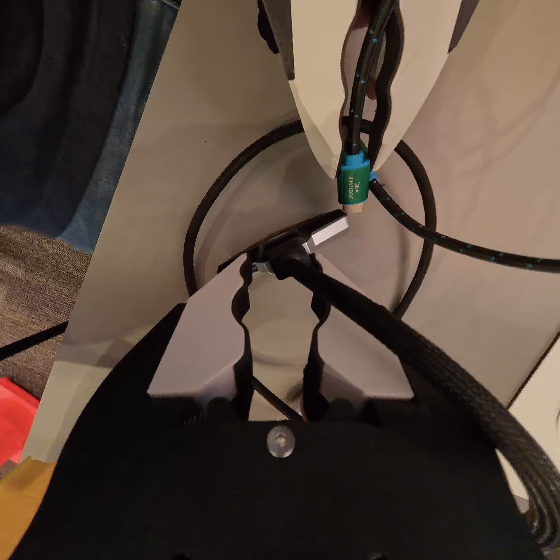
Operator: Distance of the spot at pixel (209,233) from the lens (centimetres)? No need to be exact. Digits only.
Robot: 20
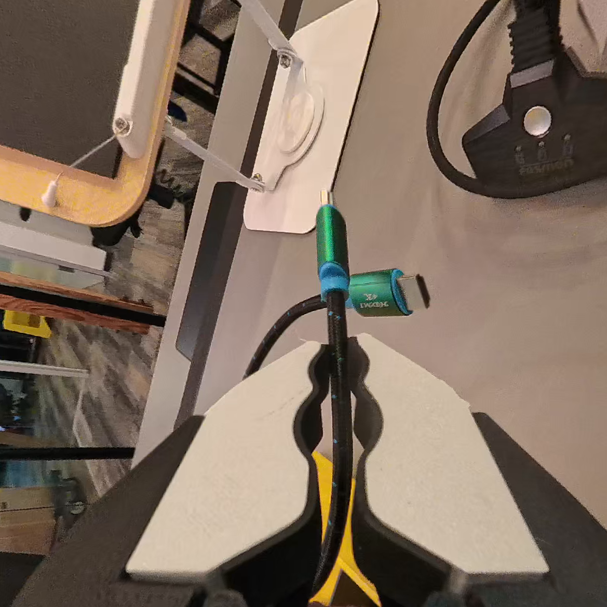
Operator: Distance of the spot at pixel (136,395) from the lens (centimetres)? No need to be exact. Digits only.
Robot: 288
